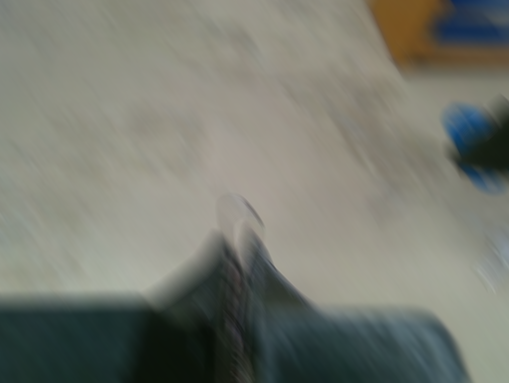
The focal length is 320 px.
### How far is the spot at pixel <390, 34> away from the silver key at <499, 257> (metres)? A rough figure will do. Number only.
0.26

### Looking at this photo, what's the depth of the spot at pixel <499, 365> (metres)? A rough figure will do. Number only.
0.20

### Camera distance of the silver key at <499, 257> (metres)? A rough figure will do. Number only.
0.24

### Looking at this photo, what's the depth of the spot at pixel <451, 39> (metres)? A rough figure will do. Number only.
0.37

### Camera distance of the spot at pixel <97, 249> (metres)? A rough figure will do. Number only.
0.23

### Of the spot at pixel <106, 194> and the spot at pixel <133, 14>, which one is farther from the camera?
spot at pixel <133, 14>

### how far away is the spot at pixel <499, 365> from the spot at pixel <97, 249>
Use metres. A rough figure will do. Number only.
0.29

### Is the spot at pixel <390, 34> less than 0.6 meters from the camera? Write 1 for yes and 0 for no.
1

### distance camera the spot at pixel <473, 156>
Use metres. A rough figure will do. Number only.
0.18

